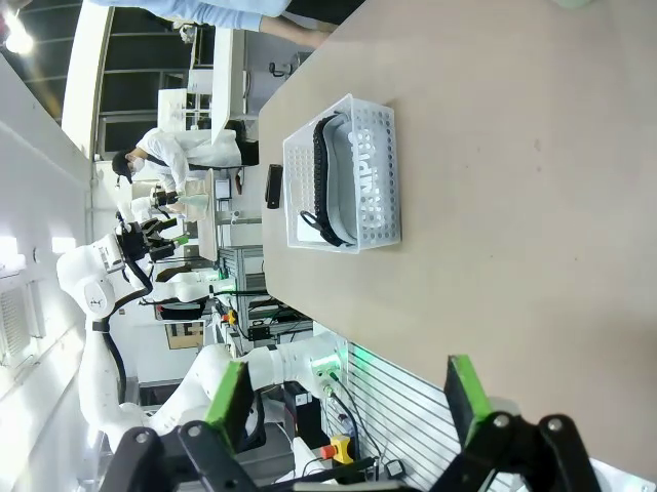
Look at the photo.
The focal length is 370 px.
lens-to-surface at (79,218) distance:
4.76 m
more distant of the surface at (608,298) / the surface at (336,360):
the surface at (336,360)
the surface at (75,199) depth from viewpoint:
4.51 m
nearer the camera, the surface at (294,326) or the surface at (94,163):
the surface at (294,326)
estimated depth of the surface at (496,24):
0.31 m
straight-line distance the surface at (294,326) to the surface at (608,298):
2.48 m
